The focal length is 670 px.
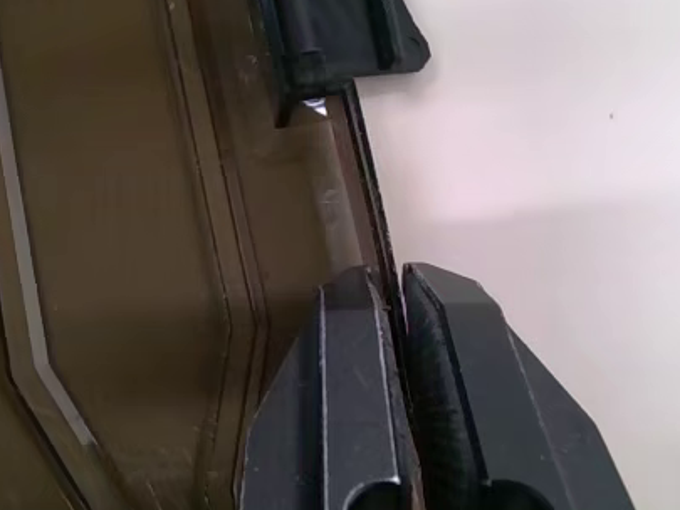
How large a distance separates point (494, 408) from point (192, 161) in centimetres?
6.2

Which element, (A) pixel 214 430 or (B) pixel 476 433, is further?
(A) pixel 214 430

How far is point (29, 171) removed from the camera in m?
0.099

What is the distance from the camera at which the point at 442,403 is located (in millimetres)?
69

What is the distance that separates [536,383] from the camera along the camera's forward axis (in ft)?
0.232

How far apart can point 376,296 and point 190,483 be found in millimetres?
38

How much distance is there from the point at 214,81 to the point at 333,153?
2.3 cm

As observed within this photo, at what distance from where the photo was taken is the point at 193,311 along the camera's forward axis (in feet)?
0.329

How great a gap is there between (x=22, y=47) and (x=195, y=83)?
0.028 meters

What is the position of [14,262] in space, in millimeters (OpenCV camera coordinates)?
(-49, 1, 96)

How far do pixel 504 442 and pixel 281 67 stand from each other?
67 mm

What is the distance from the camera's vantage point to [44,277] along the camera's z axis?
0.317ft

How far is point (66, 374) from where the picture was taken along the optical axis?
94 mm

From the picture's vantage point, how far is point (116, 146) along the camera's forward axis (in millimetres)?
103

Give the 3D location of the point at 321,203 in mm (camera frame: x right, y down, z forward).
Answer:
(-3, -8, 108)

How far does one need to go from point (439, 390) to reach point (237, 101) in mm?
60

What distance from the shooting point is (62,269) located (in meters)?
0.098

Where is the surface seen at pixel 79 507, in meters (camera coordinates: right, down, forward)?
(-0.037, 0.036, 0.090)

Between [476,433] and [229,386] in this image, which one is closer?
[476,433]

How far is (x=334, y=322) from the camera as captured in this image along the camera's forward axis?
78 mm
